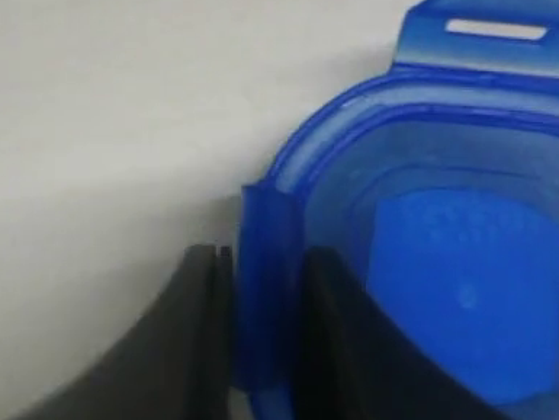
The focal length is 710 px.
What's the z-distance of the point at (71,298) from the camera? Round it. 15 centimetres
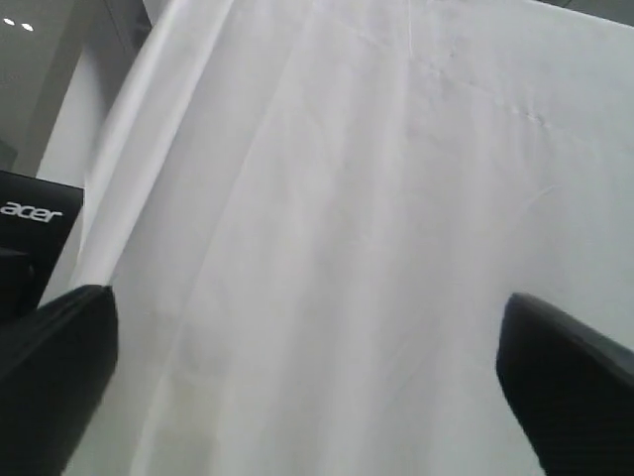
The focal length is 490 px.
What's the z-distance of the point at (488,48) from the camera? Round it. 86 centimetres
